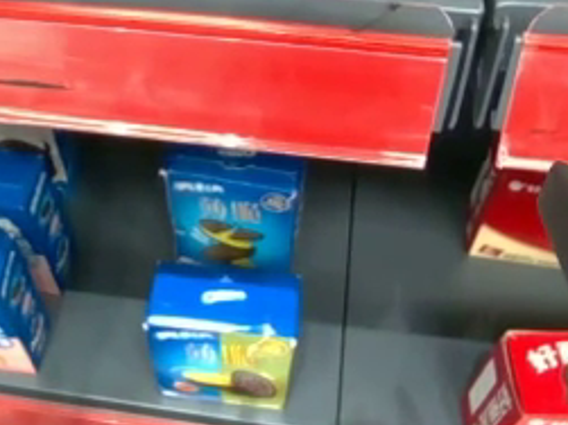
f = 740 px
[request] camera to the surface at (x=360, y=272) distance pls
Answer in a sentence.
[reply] Along the camera's viewing axis, the surface at (x=360, y=272) is 63.4 cm out.
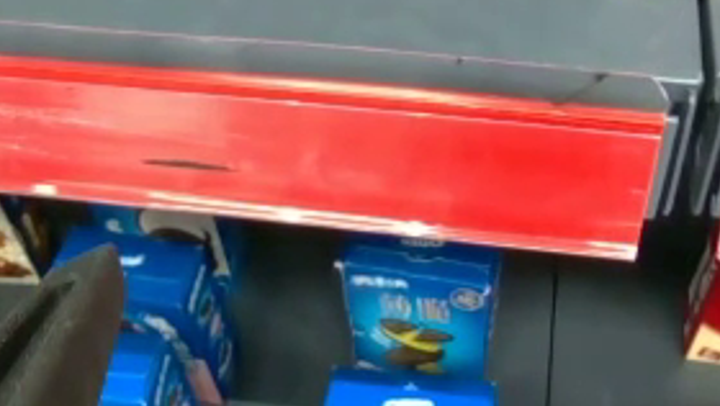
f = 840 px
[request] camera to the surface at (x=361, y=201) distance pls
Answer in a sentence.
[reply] Along the camera's viewing axis, the surface at (x=361, y=201) is 24.1 cm out.
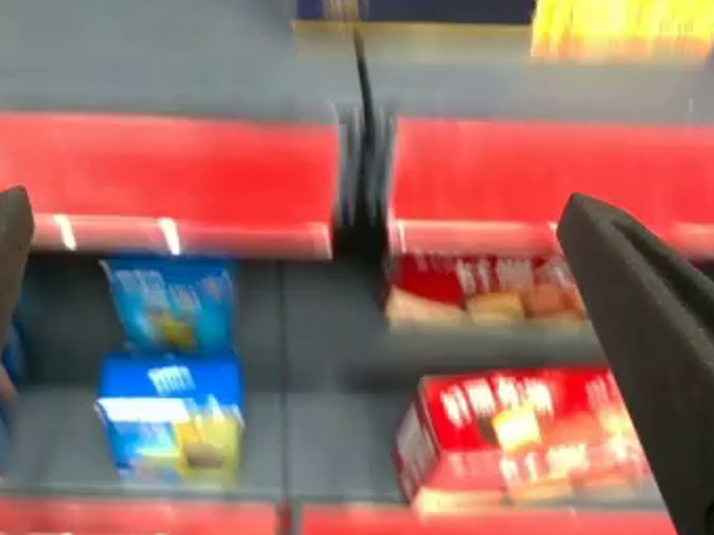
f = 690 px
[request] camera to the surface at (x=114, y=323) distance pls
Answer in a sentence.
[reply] Along the camera's viewing axis, the surface at (x=114, y=323) is 61.1 cm out.
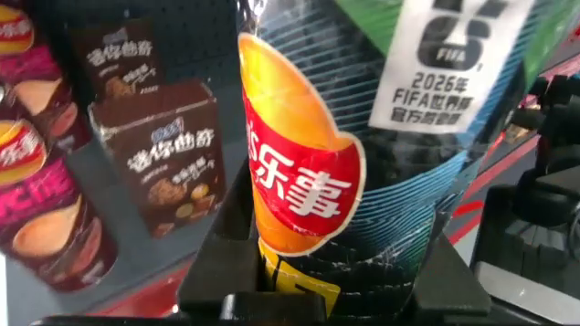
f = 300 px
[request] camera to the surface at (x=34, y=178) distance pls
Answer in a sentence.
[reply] Along the camera's viewing axis, the surface at (x=34, y=178) is 18.7 cm out.
